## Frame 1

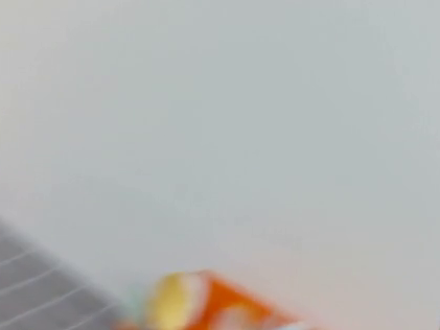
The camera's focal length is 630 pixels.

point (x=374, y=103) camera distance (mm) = 585
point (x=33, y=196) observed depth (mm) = 864
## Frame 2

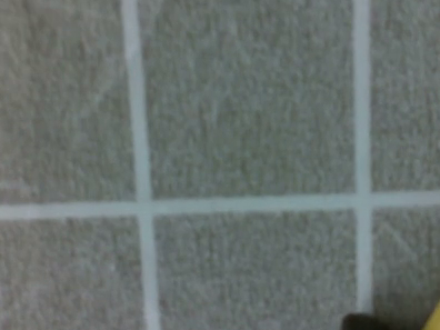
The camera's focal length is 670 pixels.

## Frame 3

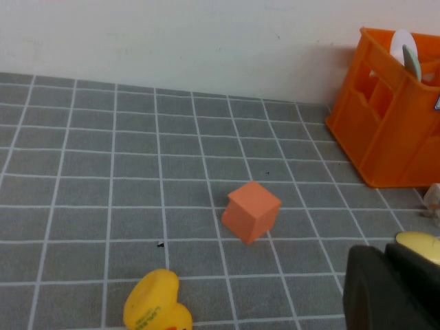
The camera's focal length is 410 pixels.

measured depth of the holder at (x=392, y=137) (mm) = 462
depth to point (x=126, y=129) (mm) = 513
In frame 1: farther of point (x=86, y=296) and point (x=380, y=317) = point (x=86, y=296)
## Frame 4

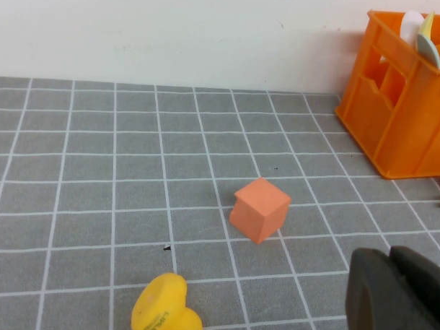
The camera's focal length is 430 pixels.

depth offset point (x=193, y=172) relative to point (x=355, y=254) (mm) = 364
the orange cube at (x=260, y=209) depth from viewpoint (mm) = 389
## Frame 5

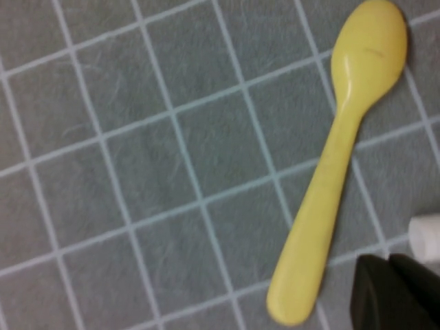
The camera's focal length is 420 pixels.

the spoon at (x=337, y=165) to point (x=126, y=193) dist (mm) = 114
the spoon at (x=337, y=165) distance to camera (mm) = 220
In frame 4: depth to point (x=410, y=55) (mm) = 450
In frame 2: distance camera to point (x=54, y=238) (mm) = 130
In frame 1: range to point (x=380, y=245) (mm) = 602
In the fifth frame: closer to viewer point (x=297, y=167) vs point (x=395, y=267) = point (x=395, y=267)
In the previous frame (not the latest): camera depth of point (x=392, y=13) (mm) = 515
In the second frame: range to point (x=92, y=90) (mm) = 125
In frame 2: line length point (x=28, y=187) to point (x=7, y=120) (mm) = 13
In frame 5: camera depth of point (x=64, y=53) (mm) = 234
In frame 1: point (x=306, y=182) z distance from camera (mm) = 635
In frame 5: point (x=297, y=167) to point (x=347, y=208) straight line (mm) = 35
